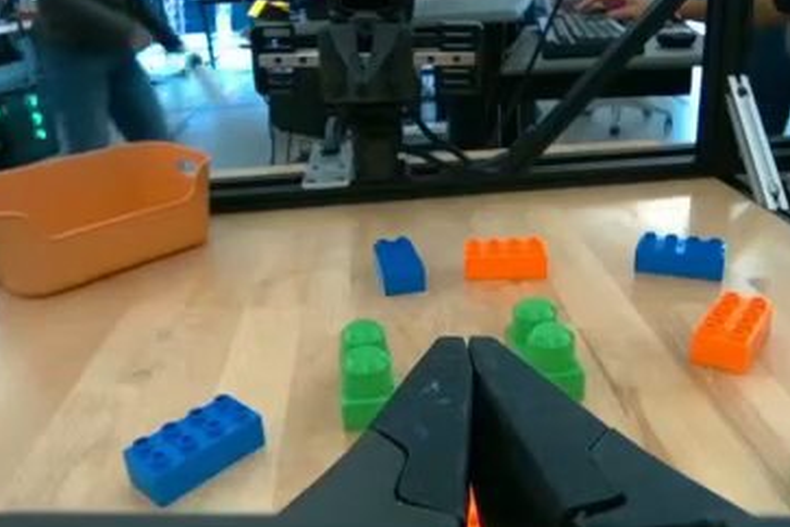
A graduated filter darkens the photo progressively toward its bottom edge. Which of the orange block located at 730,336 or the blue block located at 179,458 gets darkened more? the blue block
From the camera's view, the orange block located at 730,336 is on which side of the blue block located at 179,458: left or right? right
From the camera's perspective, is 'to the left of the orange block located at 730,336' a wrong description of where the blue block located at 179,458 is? no
